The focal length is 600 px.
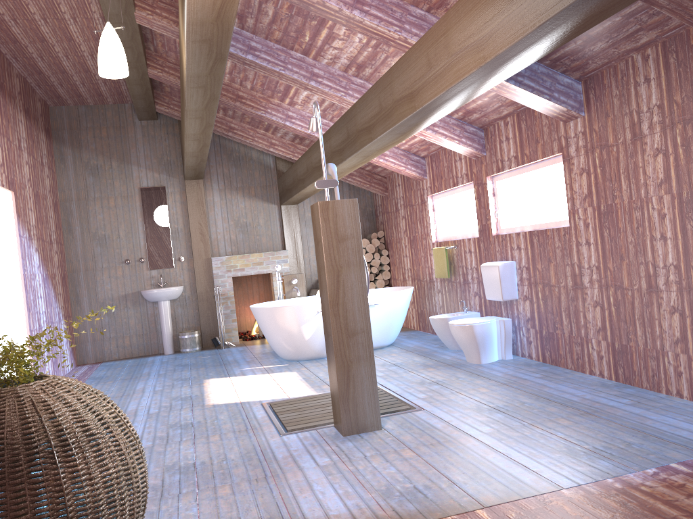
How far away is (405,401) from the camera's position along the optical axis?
4.43 metres

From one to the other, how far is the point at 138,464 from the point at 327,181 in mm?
2124

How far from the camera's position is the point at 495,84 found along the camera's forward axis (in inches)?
130

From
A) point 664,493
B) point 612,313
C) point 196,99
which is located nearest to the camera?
point 664,493

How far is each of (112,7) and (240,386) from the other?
3.49 metres

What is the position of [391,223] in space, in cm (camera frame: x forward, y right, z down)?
(885, 66, -53)

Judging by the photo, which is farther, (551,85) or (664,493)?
(551,85)

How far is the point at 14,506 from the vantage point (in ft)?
6.61

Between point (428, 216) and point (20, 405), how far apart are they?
5.78m

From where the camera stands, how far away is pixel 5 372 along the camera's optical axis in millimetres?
2364

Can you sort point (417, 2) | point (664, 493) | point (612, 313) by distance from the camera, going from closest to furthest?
point (664, 493) < point (417, 2) < point (612, 313)

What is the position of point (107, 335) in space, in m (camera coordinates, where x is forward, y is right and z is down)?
(8.49, -3.38, 1.08)

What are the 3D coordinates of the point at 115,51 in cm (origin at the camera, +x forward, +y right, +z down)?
(361, -139, -125)

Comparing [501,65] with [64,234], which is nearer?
[501,65]

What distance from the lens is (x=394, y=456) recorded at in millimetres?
3288

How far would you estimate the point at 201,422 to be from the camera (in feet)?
14.7

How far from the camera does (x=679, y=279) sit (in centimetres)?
370

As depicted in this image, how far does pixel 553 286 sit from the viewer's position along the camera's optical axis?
4998mm

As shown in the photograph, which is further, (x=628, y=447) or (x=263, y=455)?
(x=263, y=455)

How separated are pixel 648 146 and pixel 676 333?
47.0 inches

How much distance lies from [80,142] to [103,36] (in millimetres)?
5350

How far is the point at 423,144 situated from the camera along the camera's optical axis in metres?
6.86

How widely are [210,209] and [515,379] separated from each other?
220 inches
